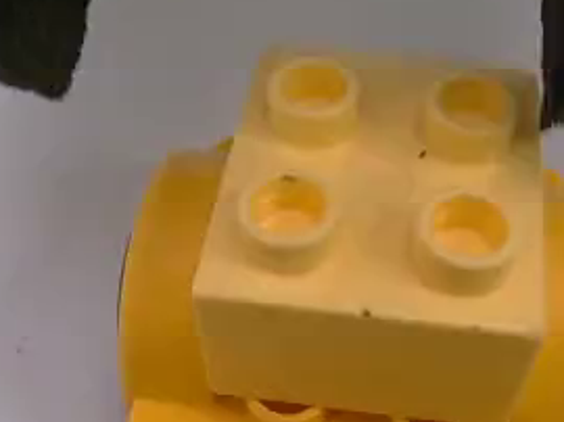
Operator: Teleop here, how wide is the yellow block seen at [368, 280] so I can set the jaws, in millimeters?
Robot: around 32 mm
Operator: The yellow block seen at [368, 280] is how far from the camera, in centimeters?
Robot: around 7.6 cm
